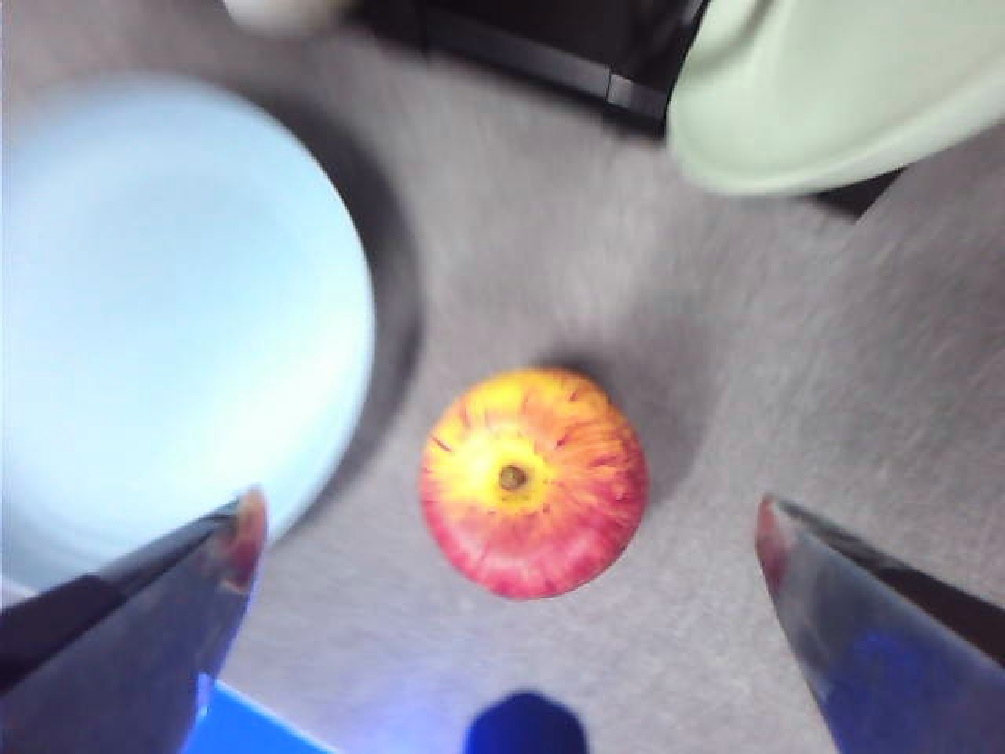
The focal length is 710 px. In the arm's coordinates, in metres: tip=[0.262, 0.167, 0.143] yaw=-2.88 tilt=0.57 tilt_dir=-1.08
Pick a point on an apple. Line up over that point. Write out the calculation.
Apple: pixel (536, 479)
Going straight down, the gripper lands at: (546, 510)
Error right in the image ≈ -0.003 m
Error up in the image ≈ 0.009 m
Image right, in the arm's axes = (cos(yaw), sin(yaw)) = (cos(-2.88), sin(-2.88)) = (-0.966, -0.259)
Image up, in the arm's axes = (-sin(yaw), cos(yaw)) = (0.259, -0.966)
Move = error right · image right + error up · image up = -0.003 · (-0.966, -0.259) + 0.009 · (0.259, -0.966) = (0.005, -0.008) m
New position = tip + move = (0.262, 0.167) + (0.005, -0.008) = (0.267, 0.159) m
Length of the move = √(0.005² + (-0.008)²) = 0.009 m
Lined up already (within 0.02 m)? 0.009 < 0.02, so yes
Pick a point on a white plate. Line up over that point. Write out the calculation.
White plate: pixel (190, 297)
Going straight down, the gripper lands at: (546, 510)
Error right in the image ≈ -0.153 m
Error up in the image ≈ 0.083 m
Image right, in the arm's axes = (cos(yaw), sin(yaw)) = (cos(-2.88), sin(-2.88)) = (-0.966, -0.259)
Image up, in the arm's axes = (-sin(yaw), cos(yaw)) = (0.259, -0.966)
Move = error right · image right + error up · image up = -0.153 · (-0.966, -0.259) + 0.083 · (0.259, -0.966) = (0.169, -0.041) m
New position = tip + move = (0.262, 0.167) + (0.169, -0.041) = (0.431, 0.126) m
Length of the move = √(0.169² + (-0.041)²) = 0.174 m
Lined up already (within 0.02 m)? 0.174 ≥ 0.02, so no
